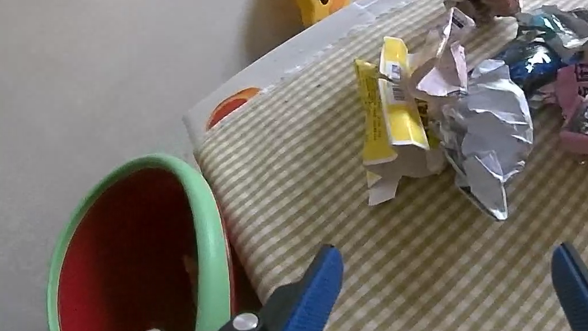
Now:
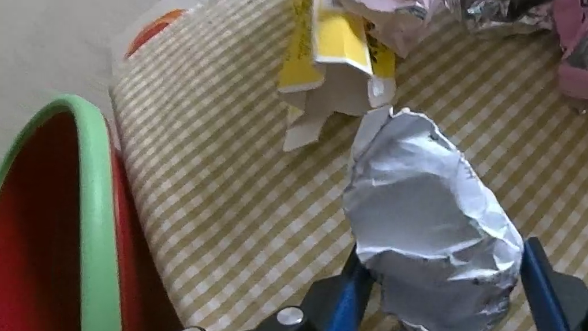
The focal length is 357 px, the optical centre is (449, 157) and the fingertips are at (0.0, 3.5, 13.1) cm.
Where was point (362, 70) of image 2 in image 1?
[423, 147]
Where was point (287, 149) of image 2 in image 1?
[372, 204]
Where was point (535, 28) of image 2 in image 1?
[543, 103]
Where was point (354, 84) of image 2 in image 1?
[417, 157]
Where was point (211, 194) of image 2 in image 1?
[307, 236]
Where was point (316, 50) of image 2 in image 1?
[390, 136]
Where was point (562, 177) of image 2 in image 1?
[568, 211]
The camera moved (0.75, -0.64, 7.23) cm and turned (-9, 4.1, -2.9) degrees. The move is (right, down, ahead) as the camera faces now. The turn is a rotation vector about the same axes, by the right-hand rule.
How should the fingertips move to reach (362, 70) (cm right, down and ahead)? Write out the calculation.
Same point in image 1: (423, 147)
Lens distortion: too large to triangulate
Depth by eye ≈ 14.3 cm
Right of the camera ≈ -3.6 cm
Down from the camera ≈ -3.6 cm
Offset = (right, down, depth) - fingertips = (-3.6, -3.6, 14.3) - (0.0, 3.5, 13.1) = (-3.6, -7.1, 1.2) cm
Would the fingertips close on that exact spot? no
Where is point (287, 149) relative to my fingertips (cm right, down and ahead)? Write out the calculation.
Same point in image 1: (372, 204)
Lens distortion: too large to triangulate
Depth by eye ≈ 15.6 cm
Right of the camera ≈ -7.6 cm
Down from the camera ≈ -0.3 cm
Offset = (right, down, depth) - fingertips = (-7.6, -0.3, 15.6) - (0.0, 3.5, 13.1) = (-7.6, -3.8, 2.5) cm
Would the fingertips close on that exact spot? no
